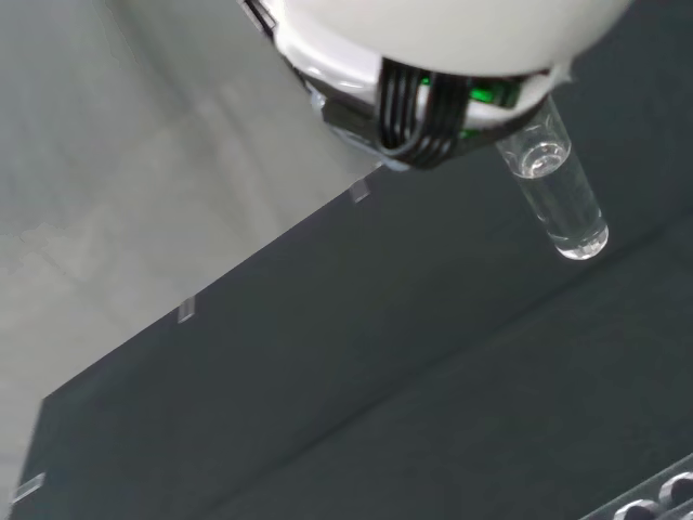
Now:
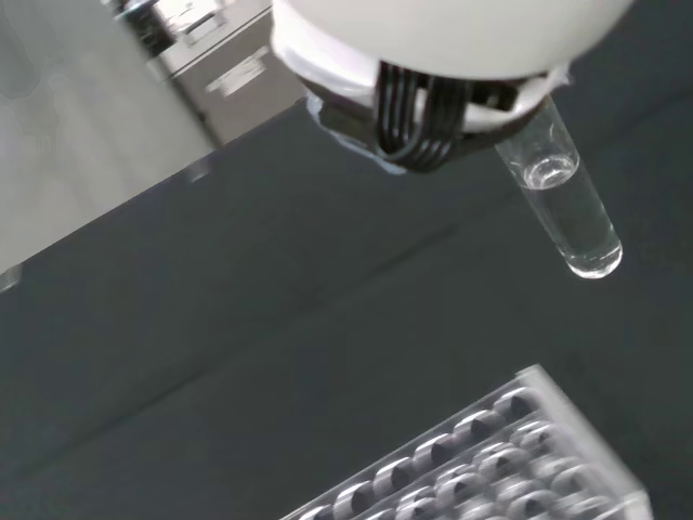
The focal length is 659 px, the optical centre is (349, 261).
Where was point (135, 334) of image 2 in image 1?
[316, 357]
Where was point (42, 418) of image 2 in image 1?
[235, 443]
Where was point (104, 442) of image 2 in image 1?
[298, 467]
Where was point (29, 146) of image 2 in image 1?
[190, 183]
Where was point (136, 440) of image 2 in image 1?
[331, 465]
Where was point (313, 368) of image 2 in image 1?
[511, 390]
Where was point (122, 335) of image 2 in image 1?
[303, 359]
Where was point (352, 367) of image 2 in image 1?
[557, 389]
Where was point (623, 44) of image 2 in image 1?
out of view
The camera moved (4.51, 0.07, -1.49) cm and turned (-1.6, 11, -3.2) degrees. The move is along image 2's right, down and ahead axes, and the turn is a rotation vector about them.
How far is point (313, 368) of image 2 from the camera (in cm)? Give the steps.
In image 1: (511, 390)
Lens distortion: small
Without the rotation = (511, 390) rotated by (1.6, -11, 3.2) degrees = (374, 373)
Disparity in x = 374 - 313 = 61 px
Pixels from centre = 374 - 349 = 25 px
Depth = (focal length · move right - pixels from centre · move ahead) / disparity = (659 · 4.51 - 25 · (-1.49)) / 61 = (2972.09 - (-37.25)) / 61 = 3009.34 / 61 = 49.3 cm
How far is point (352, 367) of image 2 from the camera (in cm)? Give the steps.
In image 1: (557, 389)
Lens distortion: small
Without the rotation = (557, 389) rotated by (1.6, -11, 3.2) degrees = (417, 373)
Disparity in x = 417 - 352 = 65 px
Pixels from centre = 417 - 349 = 68 px
Depth = (focal length · move right - pixels from centre · move ahead) / disparity = (659 · 4.51 - 68 · (-1.49)) / 65 = (2972.09 - (-101.32)) / 65 = 3073.41 / 65 = 47.3 cm
